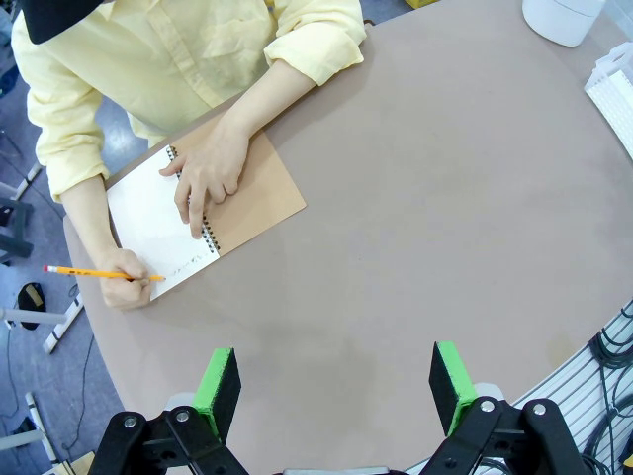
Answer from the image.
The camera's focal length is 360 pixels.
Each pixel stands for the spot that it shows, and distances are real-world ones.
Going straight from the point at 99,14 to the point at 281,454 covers 25.1 in.
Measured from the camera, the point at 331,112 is 19.7 in away.
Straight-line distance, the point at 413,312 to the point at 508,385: 6.6 in.
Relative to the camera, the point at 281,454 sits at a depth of 16.5 in.
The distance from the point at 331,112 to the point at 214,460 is 19.3 in.
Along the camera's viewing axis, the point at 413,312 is 17.0 in out.
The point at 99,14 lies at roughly 13.5 in from the camera.
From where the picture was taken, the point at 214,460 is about 3.0 in away.
